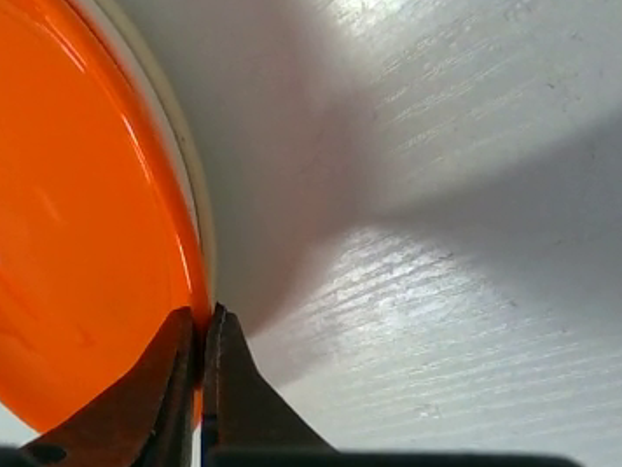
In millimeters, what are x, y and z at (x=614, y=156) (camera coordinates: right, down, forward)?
(54, -14, 131)

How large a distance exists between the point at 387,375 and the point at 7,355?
5.00 inches

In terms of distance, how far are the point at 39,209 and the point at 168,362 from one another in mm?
110

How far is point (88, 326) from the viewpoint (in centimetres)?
20.6

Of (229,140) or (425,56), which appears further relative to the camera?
(229,140)

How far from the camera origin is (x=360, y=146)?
0.152 metres

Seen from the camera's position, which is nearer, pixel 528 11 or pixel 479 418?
pixel 528 11

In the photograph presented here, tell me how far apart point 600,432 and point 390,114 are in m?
0.083

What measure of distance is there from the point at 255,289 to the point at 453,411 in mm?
58

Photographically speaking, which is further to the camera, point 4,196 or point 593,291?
point 4,196

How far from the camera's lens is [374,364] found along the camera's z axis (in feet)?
0.576

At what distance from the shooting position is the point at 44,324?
0.705 feet

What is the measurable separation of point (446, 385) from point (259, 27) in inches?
3.71

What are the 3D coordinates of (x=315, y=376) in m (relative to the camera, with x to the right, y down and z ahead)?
(0.001, 0.039, 0.186)

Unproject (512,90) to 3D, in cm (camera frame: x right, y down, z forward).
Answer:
(3.7, -2.7, 13.4)

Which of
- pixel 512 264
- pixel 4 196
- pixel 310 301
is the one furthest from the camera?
pixel 4 196

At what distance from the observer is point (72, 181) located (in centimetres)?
18.5

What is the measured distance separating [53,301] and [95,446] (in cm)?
14.8

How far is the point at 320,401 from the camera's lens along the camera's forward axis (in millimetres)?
190

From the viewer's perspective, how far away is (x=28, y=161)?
0.190 meters

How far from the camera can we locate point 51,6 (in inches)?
5.26

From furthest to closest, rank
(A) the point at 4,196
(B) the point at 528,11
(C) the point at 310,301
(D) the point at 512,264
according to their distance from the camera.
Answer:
(A) the point at 4,196 > (C) the point at 310,301 > (D) the point at 512,264 > (B) the point at 528,11

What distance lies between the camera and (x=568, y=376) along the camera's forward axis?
0.153 m
